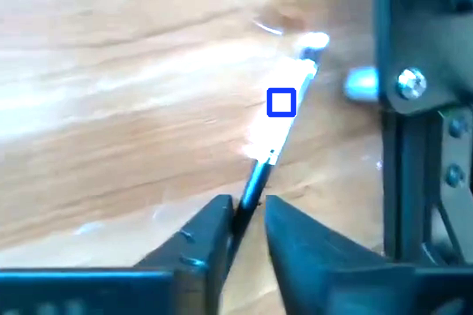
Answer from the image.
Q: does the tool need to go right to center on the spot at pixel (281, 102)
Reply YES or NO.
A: YES.
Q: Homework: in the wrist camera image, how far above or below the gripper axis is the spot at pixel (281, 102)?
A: Up by 3.7 centimetres.
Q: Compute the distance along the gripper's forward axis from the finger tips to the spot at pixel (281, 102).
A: About 1.2 centimetres.
